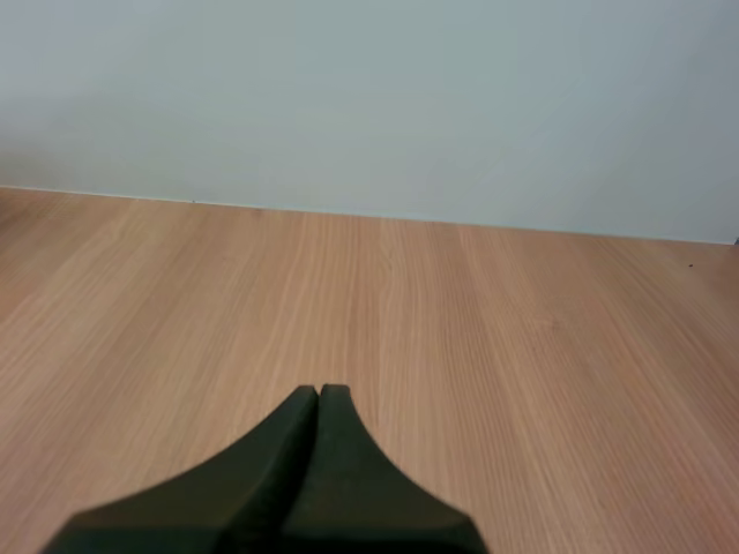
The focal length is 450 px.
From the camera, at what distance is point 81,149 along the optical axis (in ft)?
1.47

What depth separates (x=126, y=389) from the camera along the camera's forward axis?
27.1 centimetres

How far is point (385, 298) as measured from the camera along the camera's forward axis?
0.37 metres

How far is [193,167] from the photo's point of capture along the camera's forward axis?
456 millimetres

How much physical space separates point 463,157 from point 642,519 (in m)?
0.33

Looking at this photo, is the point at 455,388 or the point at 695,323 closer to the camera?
the point at 455,388

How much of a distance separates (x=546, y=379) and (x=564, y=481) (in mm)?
77

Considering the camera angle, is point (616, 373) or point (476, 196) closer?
point (616, 373)

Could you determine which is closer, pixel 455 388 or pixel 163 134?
pixel 455 388

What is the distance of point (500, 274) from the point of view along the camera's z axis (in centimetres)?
41.2

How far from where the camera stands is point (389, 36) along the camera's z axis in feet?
1.26

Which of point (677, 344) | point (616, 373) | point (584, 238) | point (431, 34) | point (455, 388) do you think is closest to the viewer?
point (455, 388)

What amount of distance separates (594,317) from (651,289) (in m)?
0.09

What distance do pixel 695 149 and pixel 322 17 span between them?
379 mm

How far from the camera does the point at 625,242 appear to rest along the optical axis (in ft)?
1.59

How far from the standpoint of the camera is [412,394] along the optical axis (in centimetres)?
28.7

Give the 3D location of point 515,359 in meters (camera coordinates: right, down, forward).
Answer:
(0.103, 0.056, 0.320)

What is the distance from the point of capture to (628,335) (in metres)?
0.35

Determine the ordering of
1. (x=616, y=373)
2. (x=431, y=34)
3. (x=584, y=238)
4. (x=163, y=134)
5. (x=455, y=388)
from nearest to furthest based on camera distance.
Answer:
(x=455, y=388)
(x=616, y=373)
(x=431, y=34)
(x=163, y=134)
(x=584, y=238)

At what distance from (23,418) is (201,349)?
0.333ft

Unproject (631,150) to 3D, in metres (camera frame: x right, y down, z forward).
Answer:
(0.256, -0.130, 0.440)

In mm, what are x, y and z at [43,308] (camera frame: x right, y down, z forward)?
(-240, 20, 324)

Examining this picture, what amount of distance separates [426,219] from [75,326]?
335 mm
